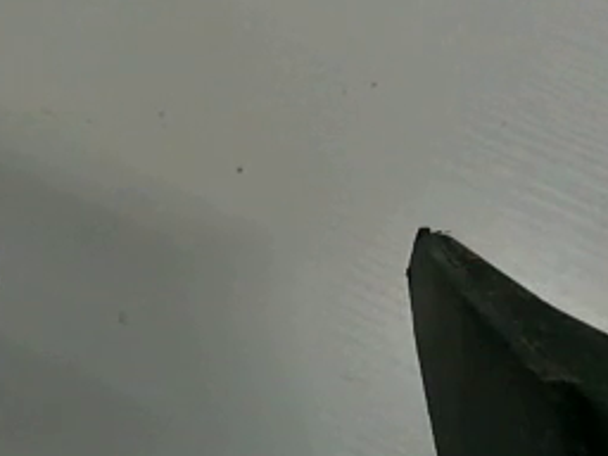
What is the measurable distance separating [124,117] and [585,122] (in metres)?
0.12

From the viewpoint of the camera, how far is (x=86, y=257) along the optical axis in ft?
0.77

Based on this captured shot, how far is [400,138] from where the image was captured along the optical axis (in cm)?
24.1

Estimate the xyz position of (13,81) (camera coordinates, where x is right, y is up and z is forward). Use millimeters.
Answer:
(-75, 38, 234)

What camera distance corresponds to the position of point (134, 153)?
0.774 feet

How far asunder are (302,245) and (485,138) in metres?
0.06

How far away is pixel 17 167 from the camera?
9.19 inches

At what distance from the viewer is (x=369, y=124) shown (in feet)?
0.79

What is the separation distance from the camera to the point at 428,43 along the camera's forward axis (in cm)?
24.3

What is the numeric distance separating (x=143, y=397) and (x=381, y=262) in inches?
2.68

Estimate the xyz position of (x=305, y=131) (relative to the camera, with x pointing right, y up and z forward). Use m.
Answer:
(0.000, 0.025, 0.240)

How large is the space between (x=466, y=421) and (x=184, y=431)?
0.13m

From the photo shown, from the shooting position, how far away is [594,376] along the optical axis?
9.1 cm

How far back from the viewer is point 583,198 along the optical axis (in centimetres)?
24.4

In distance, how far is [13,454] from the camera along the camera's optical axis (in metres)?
0.23

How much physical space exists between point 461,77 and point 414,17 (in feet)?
0.07

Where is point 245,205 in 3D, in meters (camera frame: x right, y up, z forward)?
(-0.015, 0.006, 0.237)

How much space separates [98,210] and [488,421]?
14.7cm
